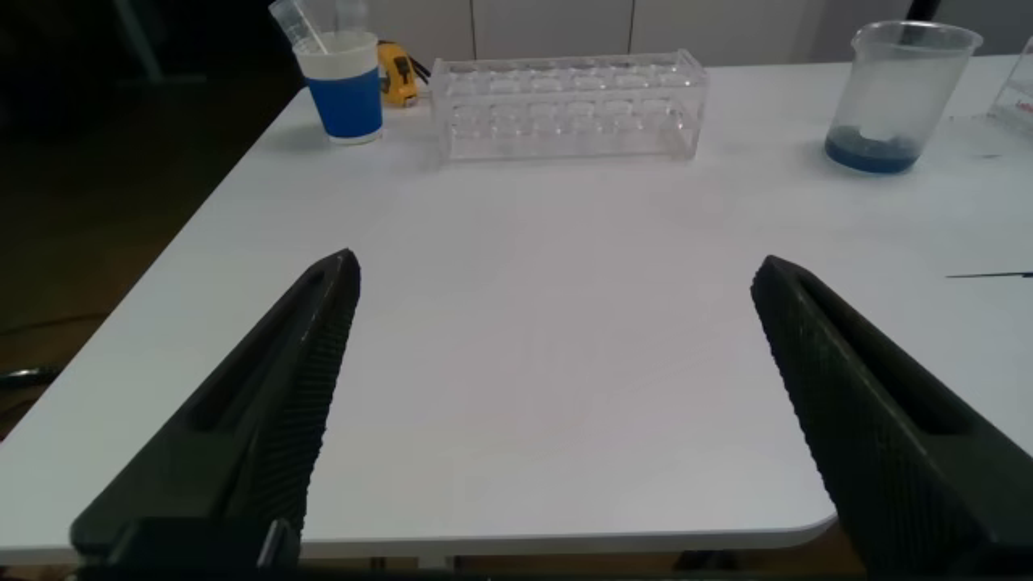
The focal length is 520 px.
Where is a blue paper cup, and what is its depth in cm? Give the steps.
Location: (339, 71)
Endpoints: (335, 35), (342, 143)
Size in the image = sqrt((342 - 335)^2 + (143 - 35)^2) = 108 px
True size: about 9.8 cm
Depth = focal length * true size / size in the image = 520 * 9.8 / 108 = 47.2 cm
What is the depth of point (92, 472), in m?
0.254
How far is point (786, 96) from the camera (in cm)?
57.5
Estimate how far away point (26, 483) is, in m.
0.249
